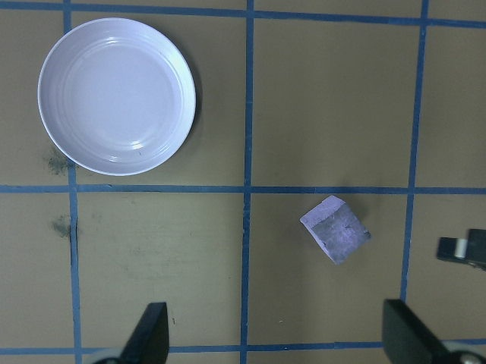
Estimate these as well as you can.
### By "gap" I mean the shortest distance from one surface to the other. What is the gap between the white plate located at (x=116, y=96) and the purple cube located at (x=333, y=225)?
approximately 19 centimeters

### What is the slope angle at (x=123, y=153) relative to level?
approximately 19 degrees

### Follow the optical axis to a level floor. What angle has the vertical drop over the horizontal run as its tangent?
approximately 83 degrees

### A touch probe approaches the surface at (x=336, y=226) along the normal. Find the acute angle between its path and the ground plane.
approximately 89 degrees

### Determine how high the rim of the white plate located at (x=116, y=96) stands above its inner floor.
approximately 2 centimeters

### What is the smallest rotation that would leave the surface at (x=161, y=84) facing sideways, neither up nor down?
approximately 87 degrees

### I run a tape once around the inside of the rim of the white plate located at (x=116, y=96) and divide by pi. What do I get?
approximately 19 centimeters

